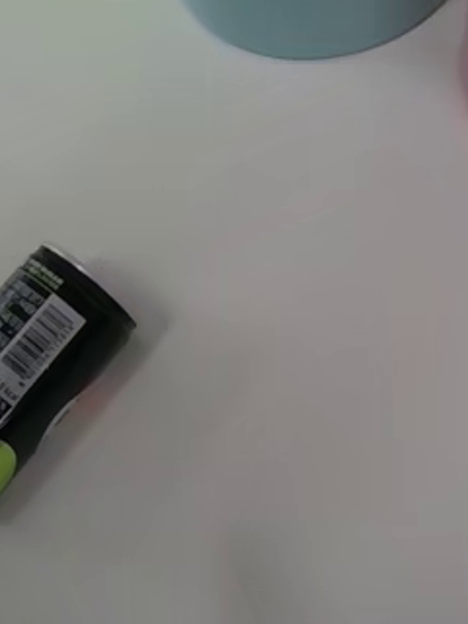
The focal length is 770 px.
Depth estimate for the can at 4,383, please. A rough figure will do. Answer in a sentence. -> The z-distance from the camera to the can at 4,383 is 0.28 metres.
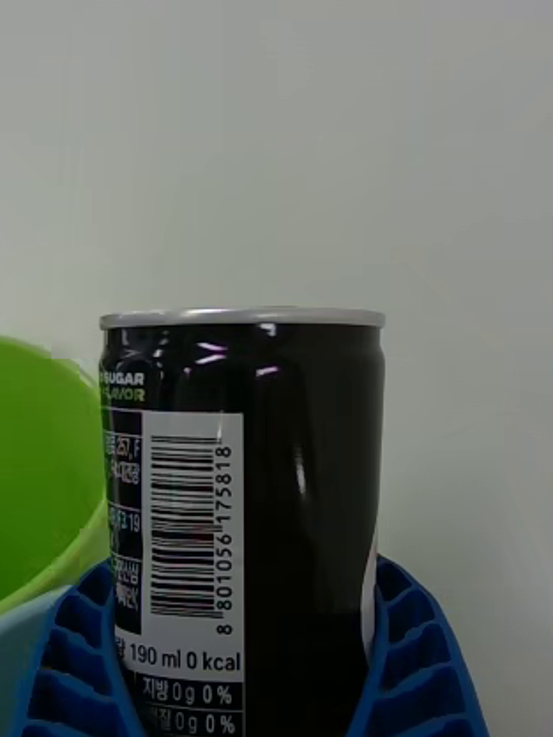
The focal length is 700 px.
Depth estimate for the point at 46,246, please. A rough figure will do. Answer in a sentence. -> The z-distance from the camera to the point at 46,246 is 0.46 metres.
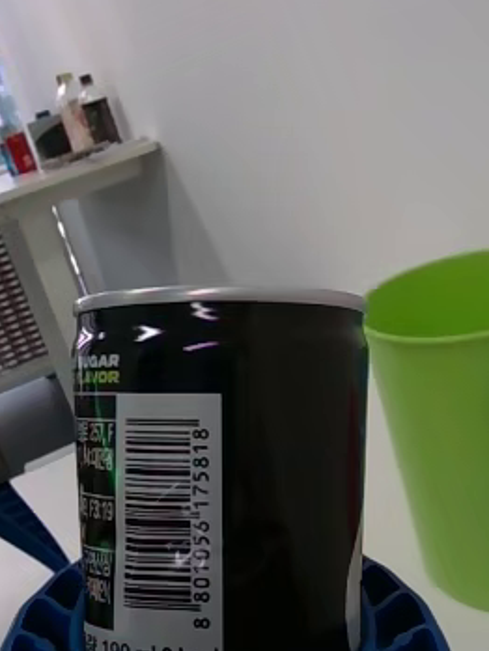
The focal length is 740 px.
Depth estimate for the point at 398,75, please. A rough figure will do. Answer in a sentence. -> The z-distance from the camera to the point at 398,75 is 0.79 metres.
